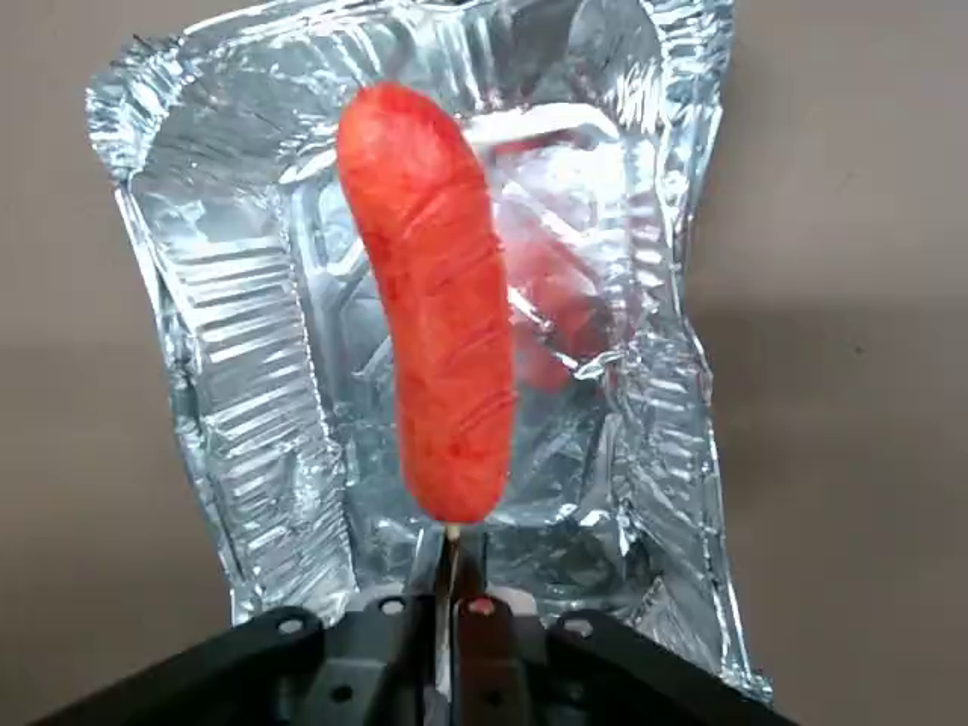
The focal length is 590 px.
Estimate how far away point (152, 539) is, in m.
0.24
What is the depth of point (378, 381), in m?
0.20
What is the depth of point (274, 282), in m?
0.18
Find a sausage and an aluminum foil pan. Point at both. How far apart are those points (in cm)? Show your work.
Sausage: at (433, 303), depth ~ 10.9 cm
Aluminum foil pan: at (242, 318), depth ~ 17.5 cm
Difference in the image plane ~ 6.3 cm
Depth difference = 17.5 - 10.9 = 6.6 cm
Distance = sqrt(difference in the image plane**2 + depth difference**2) = sqrt(6.3**2 + 6.6**2) = 9.1 cm
